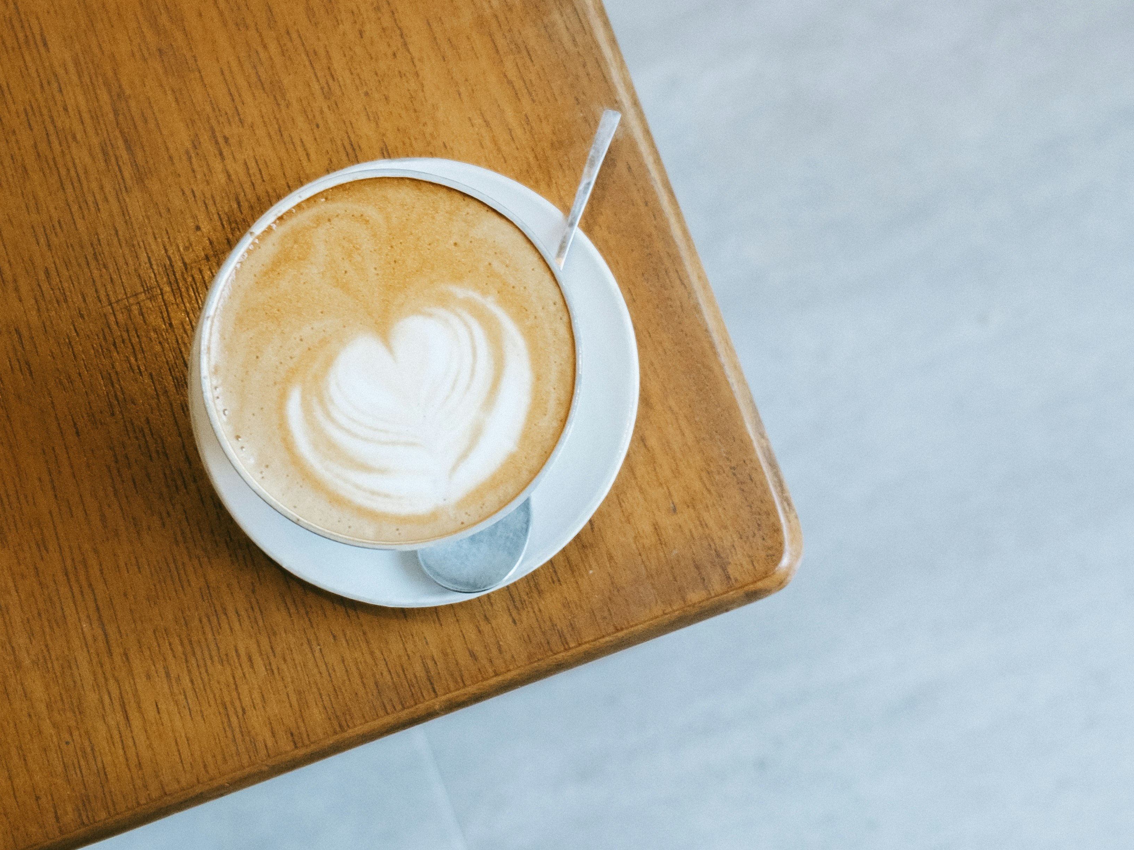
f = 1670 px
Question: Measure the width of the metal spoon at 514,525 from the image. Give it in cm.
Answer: 3.7 centimeters.

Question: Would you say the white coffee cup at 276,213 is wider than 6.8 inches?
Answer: No.

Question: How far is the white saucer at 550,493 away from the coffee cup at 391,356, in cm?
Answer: 7.1 centimeters.

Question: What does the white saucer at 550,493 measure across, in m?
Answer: 0.128 meters.

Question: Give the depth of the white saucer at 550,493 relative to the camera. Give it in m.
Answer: 0.502 meters.

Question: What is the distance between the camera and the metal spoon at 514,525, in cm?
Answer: 49.9 centimeters.

